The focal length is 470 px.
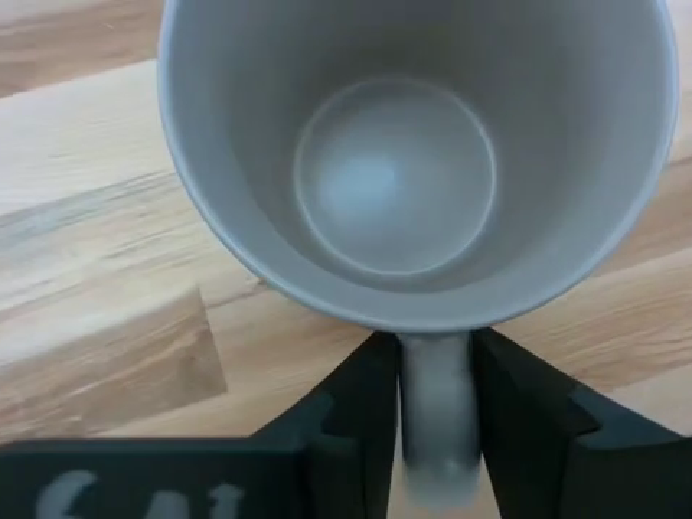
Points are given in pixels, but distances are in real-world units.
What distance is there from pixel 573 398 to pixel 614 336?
0.432 feet

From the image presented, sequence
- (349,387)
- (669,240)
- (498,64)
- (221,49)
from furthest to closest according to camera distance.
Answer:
(669,240), (498,64), (221,49), (349,387)

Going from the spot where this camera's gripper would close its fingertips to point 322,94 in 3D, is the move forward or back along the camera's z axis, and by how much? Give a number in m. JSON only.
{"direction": "forward", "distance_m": 0.032}

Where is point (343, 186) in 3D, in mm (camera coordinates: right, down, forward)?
(0, -22, 146)

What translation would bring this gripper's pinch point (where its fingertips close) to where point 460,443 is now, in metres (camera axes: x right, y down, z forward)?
(0.003, 0.017, -0.016)

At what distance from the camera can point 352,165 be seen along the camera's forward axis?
0.479 ft

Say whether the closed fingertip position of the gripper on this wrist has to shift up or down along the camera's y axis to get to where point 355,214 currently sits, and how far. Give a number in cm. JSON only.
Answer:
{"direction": "up", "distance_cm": 3.4}

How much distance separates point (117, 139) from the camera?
0.187 m

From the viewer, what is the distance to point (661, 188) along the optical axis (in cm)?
17.9

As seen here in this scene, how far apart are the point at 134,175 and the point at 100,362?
0.235 feet

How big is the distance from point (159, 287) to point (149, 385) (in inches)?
1.44

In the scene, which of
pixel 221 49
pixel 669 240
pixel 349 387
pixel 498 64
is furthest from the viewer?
pixel 669 240

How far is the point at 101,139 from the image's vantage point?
18.7cm

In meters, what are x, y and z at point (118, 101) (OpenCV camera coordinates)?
(-0.087, -0.061, 0.188)

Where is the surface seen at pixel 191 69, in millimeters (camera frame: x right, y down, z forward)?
(-30, -37, 93)

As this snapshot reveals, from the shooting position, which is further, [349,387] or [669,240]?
[669,240]

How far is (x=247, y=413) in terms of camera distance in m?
0.178

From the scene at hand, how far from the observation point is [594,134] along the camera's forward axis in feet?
0.336

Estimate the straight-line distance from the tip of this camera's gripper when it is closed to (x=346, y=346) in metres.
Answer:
0.074

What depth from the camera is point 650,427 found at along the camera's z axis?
56 millimetres

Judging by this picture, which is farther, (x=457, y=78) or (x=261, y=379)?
(x=261, y=379)

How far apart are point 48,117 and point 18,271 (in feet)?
0.196

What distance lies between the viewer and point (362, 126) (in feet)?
0.479

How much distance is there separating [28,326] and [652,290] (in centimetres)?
24.0

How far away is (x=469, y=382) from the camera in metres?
0.096

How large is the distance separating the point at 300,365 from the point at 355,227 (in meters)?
0.063

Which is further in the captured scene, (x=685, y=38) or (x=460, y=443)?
(x=685, y=38)
